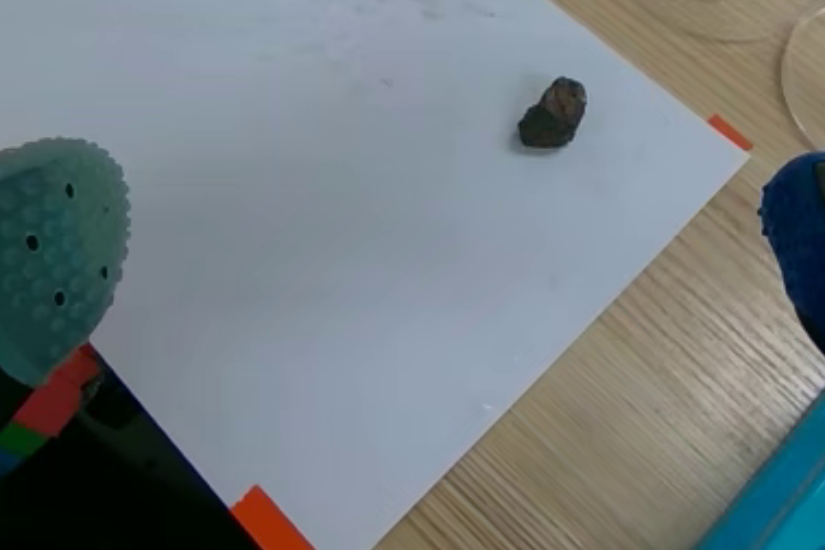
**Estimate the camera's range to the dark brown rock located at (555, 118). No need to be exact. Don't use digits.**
thirty-one centimetres

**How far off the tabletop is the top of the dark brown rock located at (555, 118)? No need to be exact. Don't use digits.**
two centimetres

